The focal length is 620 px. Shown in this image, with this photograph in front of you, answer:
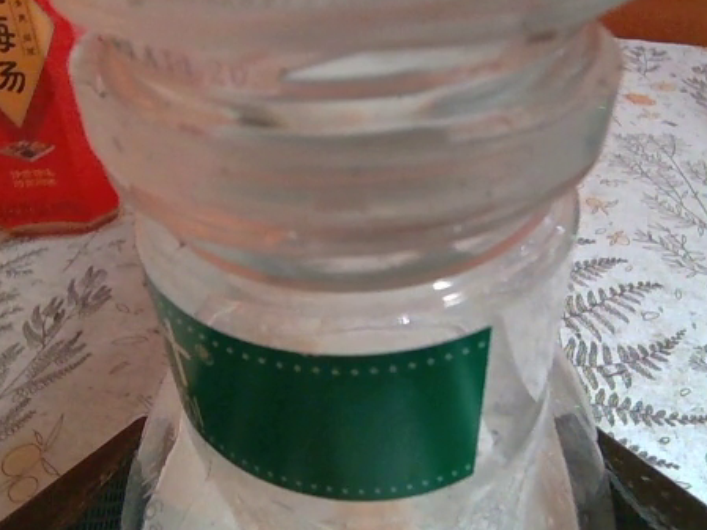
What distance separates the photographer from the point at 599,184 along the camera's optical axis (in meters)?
0.333

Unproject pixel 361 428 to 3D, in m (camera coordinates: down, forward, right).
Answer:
(0.018, 0.067, 0.001)

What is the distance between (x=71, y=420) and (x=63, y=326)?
4.9 cm

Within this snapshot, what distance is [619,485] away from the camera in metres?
0.068

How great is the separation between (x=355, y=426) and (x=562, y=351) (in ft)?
0.594

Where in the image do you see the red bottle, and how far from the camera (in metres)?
(0, 49), 0.230 metres

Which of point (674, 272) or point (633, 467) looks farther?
point (674, 272)

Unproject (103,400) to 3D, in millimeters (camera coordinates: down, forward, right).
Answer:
(46, 208, -84)

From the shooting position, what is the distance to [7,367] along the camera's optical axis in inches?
8.59

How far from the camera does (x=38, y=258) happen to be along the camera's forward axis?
26.9cm

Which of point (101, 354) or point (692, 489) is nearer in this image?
point (692, 489)

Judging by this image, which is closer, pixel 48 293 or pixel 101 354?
pixel 101 354

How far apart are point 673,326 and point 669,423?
0.173 feet

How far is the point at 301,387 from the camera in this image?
0.065 m

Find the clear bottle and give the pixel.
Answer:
(348, 395)

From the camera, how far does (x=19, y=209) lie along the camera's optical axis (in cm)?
26.9

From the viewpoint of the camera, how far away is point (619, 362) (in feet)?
0.748

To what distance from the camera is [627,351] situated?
0.233m

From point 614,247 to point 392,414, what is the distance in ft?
0.821
